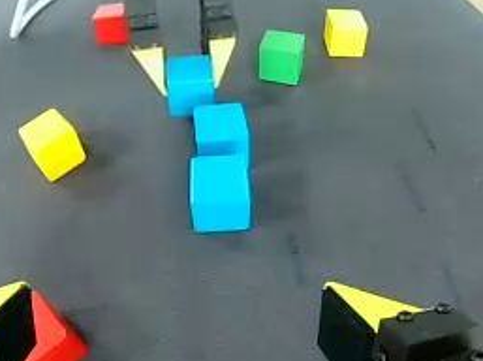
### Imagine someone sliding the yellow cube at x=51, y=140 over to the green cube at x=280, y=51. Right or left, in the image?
right

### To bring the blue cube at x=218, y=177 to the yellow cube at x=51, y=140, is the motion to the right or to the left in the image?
left

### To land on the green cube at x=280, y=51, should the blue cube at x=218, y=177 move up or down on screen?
up

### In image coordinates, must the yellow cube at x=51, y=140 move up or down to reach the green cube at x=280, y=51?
up

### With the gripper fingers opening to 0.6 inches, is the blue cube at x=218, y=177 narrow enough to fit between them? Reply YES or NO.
NO

